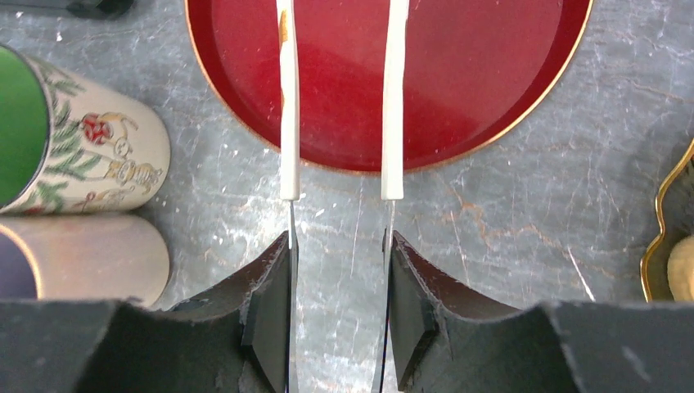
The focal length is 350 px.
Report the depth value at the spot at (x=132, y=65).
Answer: 310 millimetres
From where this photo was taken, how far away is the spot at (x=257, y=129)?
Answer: 272 millimetres
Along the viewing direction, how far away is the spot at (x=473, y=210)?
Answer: 272 millimetres
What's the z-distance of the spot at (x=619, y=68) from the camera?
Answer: 261 millimetres
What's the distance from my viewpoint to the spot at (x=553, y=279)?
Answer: 263 millimetres
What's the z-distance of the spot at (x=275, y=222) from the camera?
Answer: 290 millimetres
